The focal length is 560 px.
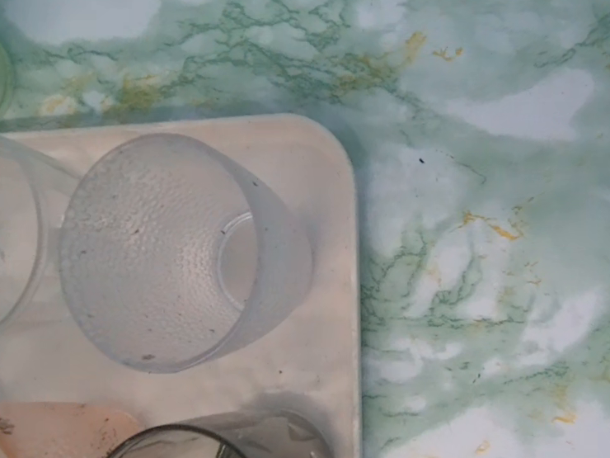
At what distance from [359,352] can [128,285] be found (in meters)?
0.096

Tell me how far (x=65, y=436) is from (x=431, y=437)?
14.6 centimetres

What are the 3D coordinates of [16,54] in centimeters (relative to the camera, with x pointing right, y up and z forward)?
(-14.2, 8.2, 33.6)

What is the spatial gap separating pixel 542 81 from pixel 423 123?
0.056 m

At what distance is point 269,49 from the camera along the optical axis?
28.4cm

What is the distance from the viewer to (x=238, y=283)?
0.270 m

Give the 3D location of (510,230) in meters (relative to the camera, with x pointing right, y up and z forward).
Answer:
(0.092, 0.000, 0.233)

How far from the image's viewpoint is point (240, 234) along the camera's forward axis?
27.1cm

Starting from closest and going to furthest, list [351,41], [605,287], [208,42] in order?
1. [605,287]
2. [351,41]
3. [208,42]

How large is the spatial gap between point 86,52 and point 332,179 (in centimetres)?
14.7

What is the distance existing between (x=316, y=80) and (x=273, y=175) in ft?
0.153

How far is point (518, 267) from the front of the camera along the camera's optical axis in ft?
0.755

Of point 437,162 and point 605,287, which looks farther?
point 437,162

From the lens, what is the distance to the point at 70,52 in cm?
32.4

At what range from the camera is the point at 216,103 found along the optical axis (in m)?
0.291

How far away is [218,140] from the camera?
281mm

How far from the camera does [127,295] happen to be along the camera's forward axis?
22.9cm

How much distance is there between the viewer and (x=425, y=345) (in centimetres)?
24.1

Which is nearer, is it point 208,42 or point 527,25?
point 527,25

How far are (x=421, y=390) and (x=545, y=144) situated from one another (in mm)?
117

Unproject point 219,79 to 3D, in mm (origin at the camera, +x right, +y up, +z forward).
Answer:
(-37, 67, 292)

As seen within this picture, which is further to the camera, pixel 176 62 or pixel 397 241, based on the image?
pixel 176 62

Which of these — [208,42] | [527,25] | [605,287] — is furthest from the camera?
[208,42]
